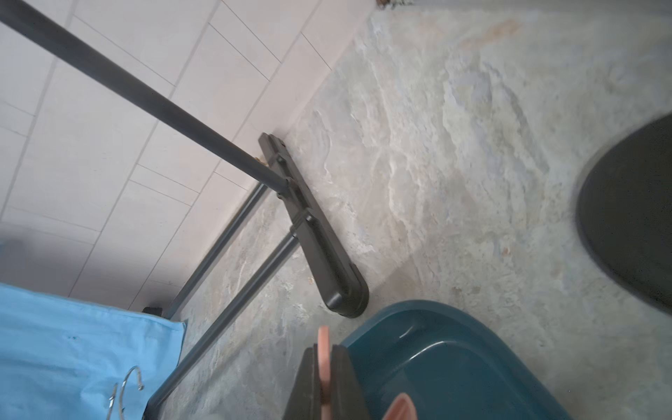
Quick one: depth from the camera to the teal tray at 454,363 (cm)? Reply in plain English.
The camera is 16.5 cm from the teal tray at 454,363.
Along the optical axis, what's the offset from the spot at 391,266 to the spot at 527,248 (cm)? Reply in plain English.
-6.7 cm.
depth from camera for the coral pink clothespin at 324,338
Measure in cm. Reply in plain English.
The camera is 9.2 cm from the coral pink clothespin at 324,338.
